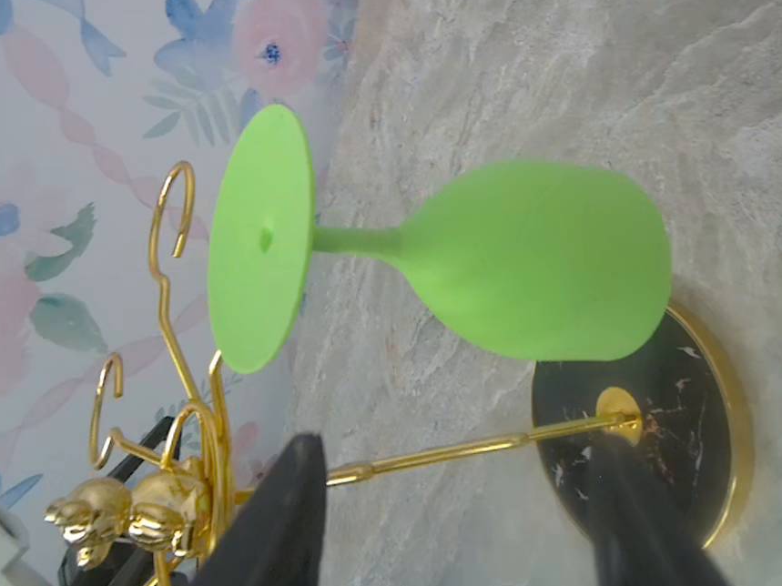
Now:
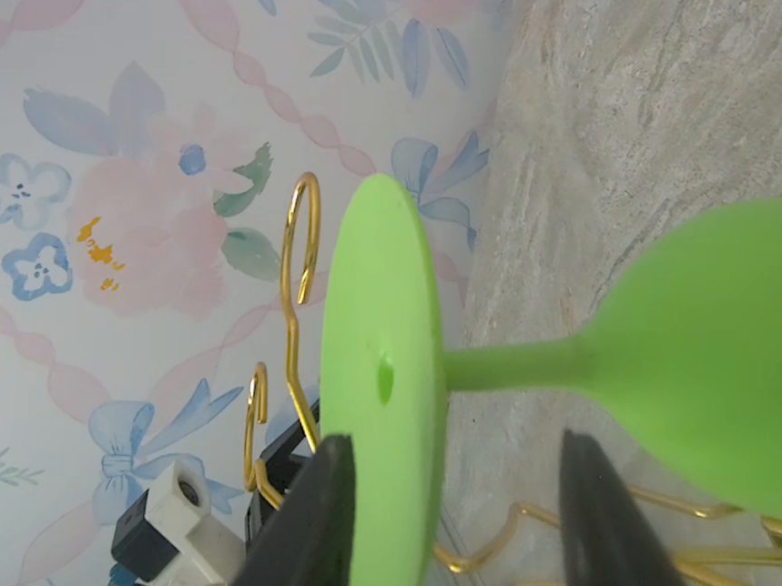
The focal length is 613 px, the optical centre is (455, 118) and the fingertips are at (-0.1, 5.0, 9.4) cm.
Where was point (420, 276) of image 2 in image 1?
[302, 166]
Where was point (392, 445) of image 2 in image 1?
[272, 271]
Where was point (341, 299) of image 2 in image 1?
[228, 207]
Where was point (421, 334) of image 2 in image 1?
[299, 206]
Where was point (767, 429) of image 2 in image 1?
[503, 277]
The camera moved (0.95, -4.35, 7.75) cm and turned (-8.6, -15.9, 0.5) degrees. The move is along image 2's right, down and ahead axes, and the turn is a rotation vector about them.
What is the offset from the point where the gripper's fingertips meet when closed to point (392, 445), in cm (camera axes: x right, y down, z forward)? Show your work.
In image 1: (272, 271)
Lens distortion: small
Without the rotation = (272, 271) rotated by (8.6, 15.9, -0.5) degrees = (451, 172)
Parallax in y = 172 - 445 = -273 px
Pixels from centre = 172 - 118 = 54 px
Depth = (focal length * move down - pixels from centre * move ahead) / parallax = (613 * (-4.35) - 54 * 7.75) / (-273) = (-2666.55 - 418.5) / (-273) = -3085.05 / (-273) = 11.3 cm
Right of the camera ~ -1.1 cm
Down from the camera ~ 5.6 cm
Offset = (right, down, depth) - fingertips = (-1.1, 5.6, 11.3) - (-0.1, 5.0, 9.4) = (-1.0, 0.6, 1.9) cm
Between the fingers? maybe
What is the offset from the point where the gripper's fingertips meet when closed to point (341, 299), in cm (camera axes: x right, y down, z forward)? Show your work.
In image 1: (228, 207)
Lens distortion: small
Without the rotation = (228, 207) rotated by (8.6, 15.9, -0.5) degrees = (410, 112)
Parallax in y = 112 - 299 = -187 px
Pixels from centre = 112 - 118 = -6 px
Depth = (focal length * move down - pixels from centre * move ahead) / parallax = (613 * (-4.35) - (-6) * 7.75) / (-187) = (-2666.55 - (-46.5)) / (-187) = -2620.05 / (-187) = 14.0 cm
Right of the camera ~ -2.6 cm
Down from the camera ~ 3.9 cm
Offset = (right, down, depth) - fingertips = (-2.6, 3.9, 14.0) - (-0.1, 5.0, 9.4) = (-2.5, -1.1, 4.6) cm
Between the fingers? no
